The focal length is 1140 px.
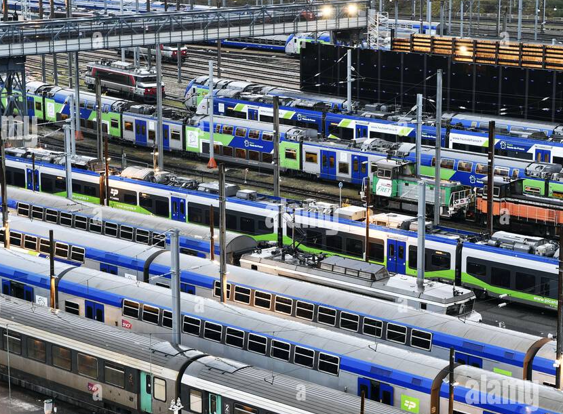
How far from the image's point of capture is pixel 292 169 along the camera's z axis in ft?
208

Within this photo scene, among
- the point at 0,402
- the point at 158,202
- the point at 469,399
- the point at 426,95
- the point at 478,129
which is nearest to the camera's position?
the point at 469,399

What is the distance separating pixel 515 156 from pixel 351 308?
90.4ft

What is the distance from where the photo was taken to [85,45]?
7455cm

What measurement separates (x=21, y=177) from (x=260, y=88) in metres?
24.0

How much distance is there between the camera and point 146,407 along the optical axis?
30688mm

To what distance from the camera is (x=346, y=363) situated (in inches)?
1189

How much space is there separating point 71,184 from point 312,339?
2548 centimetres

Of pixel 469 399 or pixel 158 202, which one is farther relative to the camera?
pixel 158 202

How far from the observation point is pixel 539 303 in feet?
135

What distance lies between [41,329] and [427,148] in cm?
3076

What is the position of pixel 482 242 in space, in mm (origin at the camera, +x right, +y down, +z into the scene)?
(7659, 1367, 43099)

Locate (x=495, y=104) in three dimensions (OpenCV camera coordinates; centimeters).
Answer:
(1409, -674, 7481)

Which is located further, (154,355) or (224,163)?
(224,163)

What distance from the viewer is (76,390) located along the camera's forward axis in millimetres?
32439

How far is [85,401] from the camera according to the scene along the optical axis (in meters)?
32.3

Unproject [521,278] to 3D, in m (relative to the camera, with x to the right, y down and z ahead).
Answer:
(8.80, 2.61, 41.47)

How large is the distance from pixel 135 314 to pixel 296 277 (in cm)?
598

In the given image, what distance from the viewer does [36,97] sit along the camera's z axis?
76.8 meters

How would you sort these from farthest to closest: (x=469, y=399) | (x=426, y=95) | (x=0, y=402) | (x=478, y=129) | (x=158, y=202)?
(x=426, y=95), (x=478, y=129), (x=158, y=202), (x=0, y=402), (x=469, y=399)

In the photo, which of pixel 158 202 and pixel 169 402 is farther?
pixel 158 202

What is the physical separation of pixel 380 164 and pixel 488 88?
2165cm

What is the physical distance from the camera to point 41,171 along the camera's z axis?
183 ft
